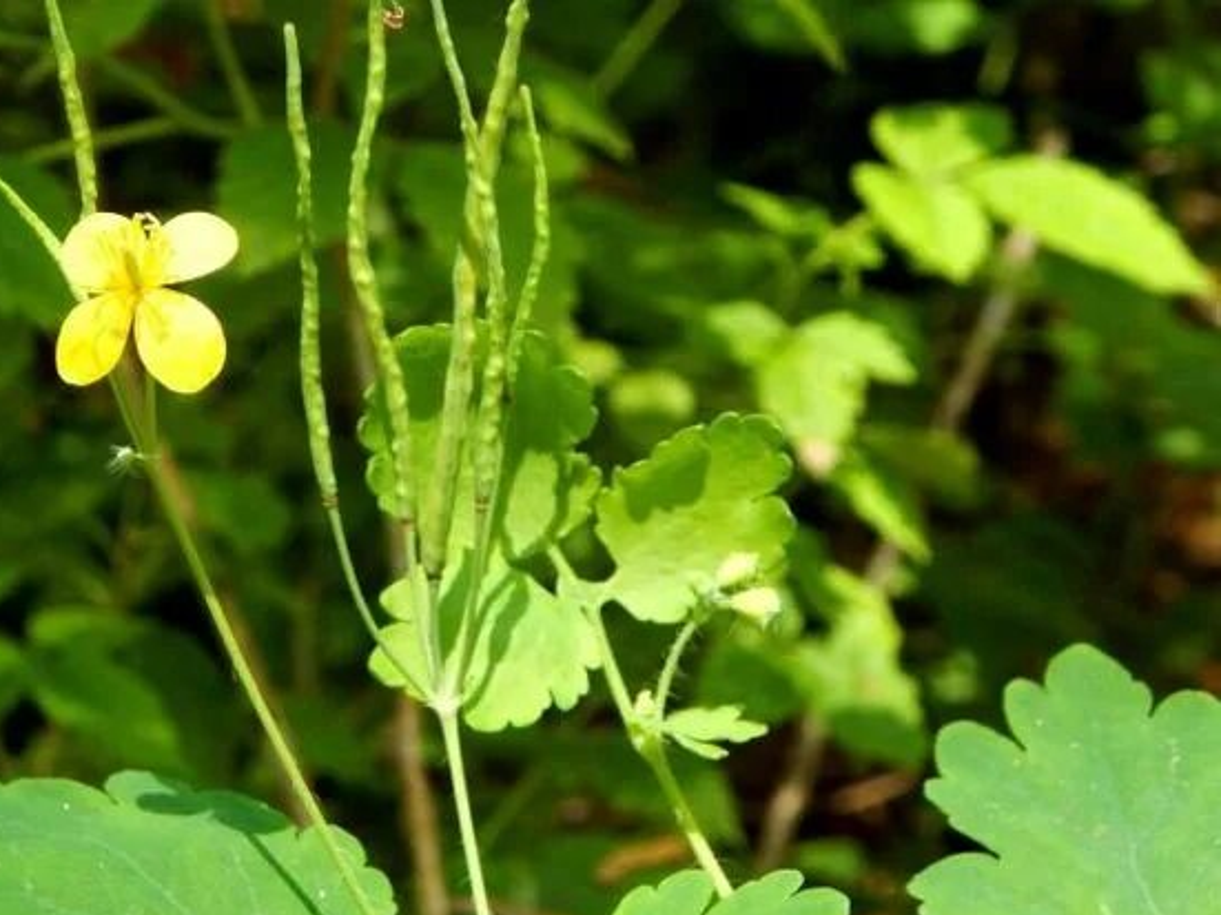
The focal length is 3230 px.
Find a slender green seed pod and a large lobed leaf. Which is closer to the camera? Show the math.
Slender green seed pod: at (306, 278), depth ≈ 32.4 cm
Large lobed leaf: at (504, 648), depth ≈ 35.8 cm
Comparison: 32.4 < 35.8
Closer to the camera: slender green seed pod
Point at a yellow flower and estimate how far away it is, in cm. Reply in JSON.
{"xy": [142, 297], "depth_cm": 33.0}
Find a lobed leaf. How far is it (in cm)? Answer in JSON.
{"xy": [694, 515], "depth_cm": 36.8}
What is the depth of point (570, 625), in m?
0.36
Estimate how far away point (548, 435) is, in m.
0.36
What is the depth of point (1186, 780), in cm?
36.1
